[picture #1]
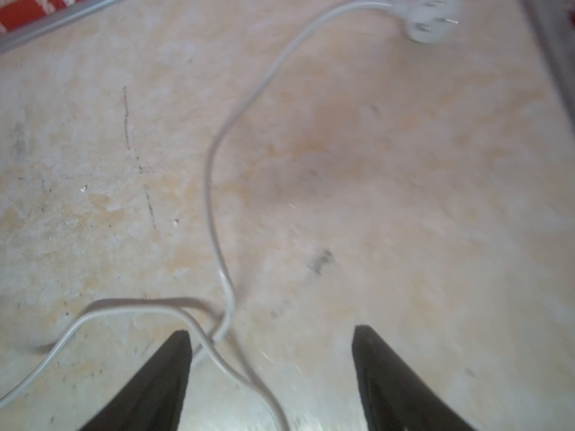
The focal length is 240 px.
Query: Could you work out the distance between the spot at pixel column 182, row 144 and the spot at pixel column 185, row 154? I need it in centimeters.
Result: 1.0
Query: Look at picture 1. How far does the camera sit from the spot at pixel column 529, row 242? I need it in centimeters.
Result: 19.0
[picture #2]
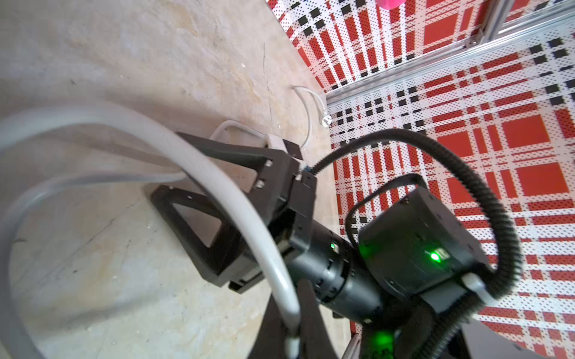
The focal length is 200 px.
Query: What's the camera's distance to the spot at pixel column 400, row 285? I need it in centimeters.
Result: 13.3
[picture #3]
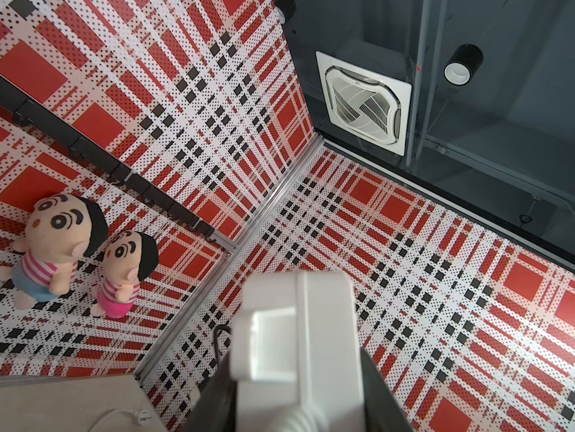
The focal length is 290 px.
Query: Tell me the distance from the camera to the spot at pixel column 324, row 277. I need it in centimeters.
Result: 8.0
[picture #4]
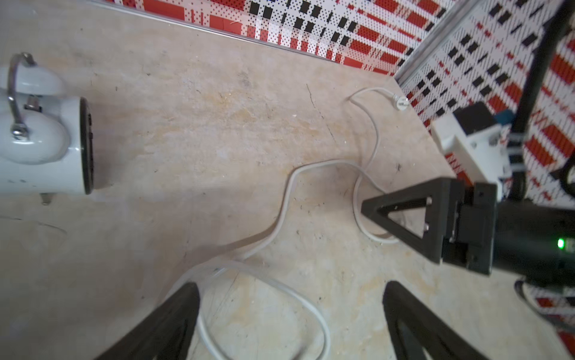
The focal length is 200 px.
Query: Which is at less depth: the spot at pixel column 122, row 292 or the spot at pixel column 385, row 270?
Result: spot at pixel column 122, row 292
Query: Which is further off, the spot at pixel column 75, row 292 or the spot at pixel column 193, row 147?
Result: spot at pixel column 193, row 147
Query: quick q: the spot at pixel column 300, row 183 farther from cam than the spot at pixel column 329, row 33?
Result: No
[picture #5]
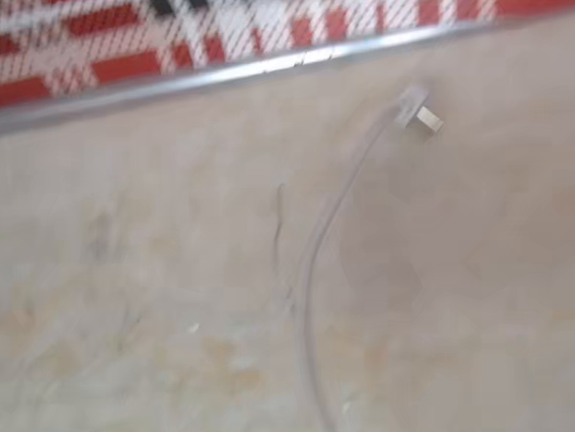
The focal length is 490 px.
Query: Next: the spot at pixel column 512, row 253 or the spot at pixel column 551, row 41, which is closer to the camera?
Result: spot at pixel column 512, row 253
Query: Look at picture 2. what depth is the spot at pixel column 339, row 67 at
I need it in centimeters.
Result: 64.7
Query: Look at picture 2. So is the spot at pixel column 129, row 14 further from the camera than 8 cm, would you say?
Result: Yes
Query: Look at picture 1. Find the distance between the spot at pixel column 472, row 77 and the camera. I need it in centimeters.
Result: 20.6
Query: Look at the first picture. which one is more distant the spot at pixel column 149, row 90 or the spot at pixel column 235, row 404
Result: spot at pixel column 149, row 90
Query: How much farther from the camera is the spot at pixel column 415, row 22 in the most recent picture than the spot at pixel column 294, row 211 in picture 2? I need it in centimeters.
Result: 29.8
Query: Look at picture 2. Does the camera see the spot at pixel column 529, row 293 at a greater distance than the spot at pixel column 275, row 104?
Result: Yes
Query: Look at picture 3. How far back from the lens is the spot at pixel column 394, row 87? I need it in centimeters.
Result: 231.0
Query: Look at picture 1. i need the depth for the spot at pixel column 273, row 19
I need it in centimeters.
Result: 23.1
